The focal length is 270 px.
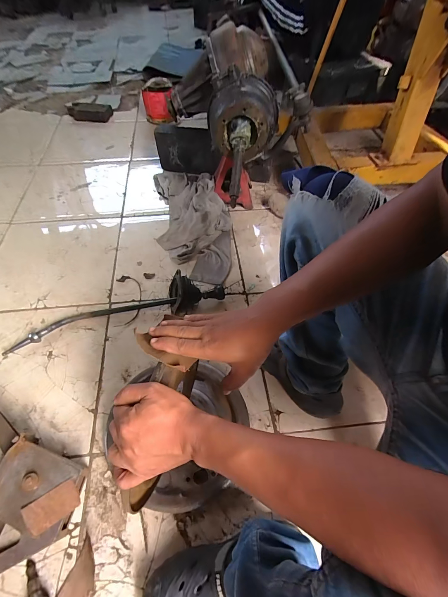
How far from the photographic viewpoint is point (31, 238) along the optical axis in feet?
2.992

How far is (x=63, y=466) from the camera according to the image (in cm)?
47.5

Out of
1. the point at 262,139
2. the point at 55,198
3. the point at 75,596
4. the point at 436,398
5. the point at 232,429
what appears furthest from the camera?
the point at 55,198

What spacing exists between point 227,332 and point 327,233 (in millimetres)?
207

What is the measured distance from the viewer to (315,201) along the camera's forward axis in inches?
15.85

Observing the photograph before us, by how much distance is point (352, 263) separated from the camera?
1.024 ft

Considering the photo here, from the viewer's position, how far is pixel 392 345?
0.352m

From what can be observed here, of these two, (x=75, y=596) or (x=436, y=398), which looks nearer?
(x=436, y=398)

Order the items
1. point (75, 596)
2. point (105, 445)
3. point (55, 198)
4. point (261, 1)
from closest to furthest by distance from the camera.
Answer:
point (75, 596)
point (105, 445)
point (55, 198)
point (261, 1)

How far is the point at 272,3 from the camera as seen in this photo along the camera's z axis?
46.81 inches

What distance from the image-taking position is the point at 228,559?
38.7 centimetres

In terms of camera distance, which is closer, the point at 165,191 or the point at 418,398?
the point at 418,398

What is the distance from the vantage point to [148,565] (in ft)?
1.442

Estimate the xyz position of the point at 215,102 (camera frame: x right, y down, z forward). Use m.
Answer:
(-0.023, -0.496, 0.738)

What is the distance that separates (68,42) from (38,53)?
24.5cm

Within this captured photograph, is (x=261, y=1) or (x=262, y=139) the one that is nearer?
(x=262, y=139)

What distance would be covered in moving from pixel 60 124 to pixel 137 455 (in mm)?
1613

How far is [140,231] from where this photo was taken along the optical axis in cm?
99.5

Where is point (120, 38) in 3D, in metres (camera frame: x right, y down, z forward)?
(-0.678, -1.685, 1.900)

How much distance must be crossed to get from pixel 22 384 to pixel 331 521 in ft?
2.337

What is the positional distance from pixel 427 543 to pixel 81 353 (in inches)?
28.46

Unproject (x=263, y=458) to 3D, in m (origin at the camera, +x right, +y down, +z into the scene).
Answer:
(0.033, 0.138, 0.224)

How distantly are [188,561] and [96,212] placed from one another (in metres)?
1.082
